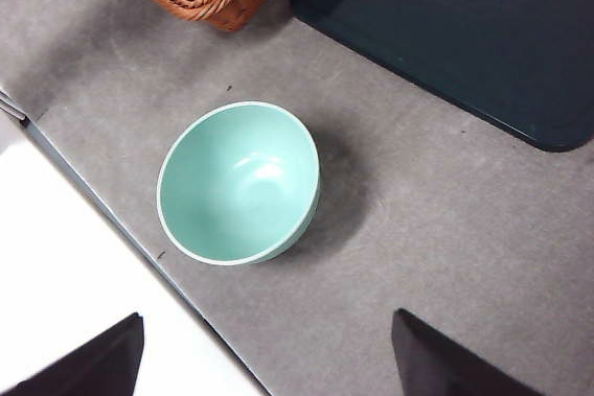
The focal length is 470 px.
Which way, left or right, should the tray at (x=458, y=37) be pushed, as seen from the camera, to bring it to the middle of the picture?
left
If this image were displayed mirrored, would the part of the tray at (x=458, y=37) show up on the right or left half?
left
